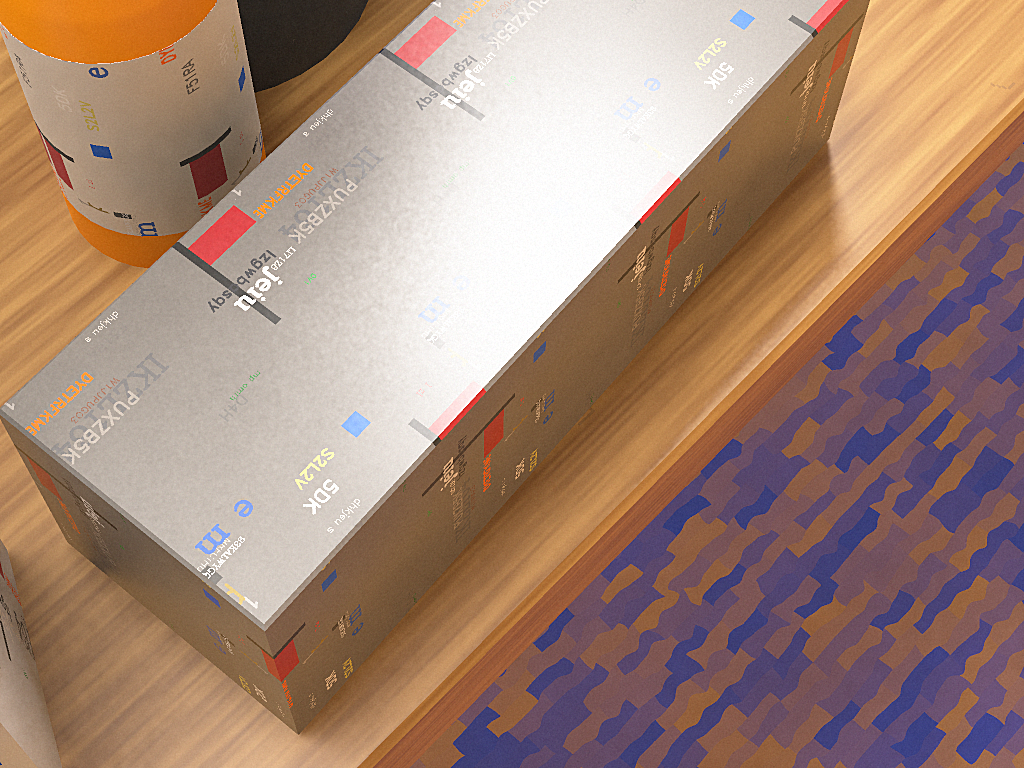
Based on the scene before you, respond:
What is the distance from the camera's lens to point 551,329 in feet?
1.161

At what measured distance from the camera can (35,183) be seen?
1.453ft

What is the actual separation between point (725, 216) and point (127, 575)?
0.516 feet

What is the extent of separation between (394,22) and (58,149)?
0.355 feet

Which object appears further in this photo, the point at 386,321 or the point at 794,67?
the point at 794,67

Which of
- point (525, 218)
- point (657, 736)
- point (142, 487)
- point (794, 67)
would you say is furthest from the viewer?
point (657, 736)

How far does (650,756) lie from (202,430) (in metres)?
0.765

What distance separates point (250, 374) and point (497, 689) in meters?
0.757

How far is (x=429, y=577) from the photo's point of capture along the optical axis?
389 millimetres

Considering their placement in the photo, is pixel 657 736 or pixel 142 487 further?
pixel 657 736

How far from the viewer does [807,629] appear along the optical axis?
1.096 m

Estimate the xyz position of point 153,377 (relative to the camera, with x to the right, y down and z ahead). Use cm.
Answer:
(-6.9, -0.1, 34.3)

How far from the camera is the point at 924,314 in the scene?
3.939 ft

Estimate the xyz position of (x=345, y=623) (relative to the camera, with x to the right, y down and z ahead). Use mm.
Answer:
(-34, 48, 358)

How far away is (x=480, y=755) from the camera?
1.057m

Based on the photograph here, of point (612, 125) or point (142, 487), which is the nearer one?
point (142, 487)

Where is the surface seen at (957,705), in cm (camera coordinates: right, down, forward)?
(26.9, 19.4, 107.5)

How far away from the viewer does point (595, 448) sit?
411 mm

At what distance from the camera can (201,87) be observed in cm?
38.1

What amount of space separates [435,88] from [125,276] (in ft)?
0.335

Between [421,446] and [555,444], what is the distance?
7.8 centimetres

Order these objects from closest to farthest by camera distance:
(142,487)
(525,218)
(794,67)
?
(142,487)
(525,218)
(794,67)

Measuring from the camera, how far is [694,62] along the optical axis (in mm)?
379
